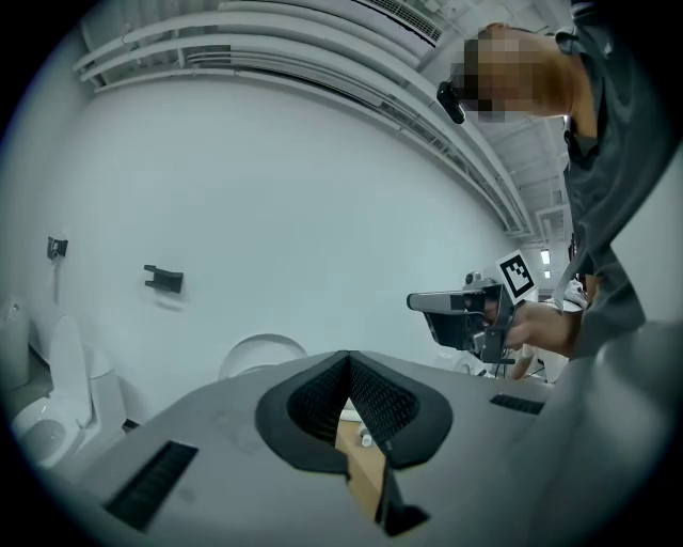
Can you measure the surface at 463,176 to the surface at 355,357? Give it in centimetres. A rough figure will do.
~200 centimetres

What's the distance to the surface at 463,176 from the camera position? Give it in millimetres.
~1289 millimetres

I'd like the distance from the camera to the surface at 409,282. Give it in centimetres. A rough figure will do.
~100 centimetres

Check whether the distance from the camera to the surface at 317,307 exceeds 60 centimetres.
yes

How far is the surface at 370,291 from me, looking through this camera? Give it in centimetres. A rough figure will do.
~88 centimetres

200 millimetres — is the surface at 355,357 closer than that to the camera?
yes

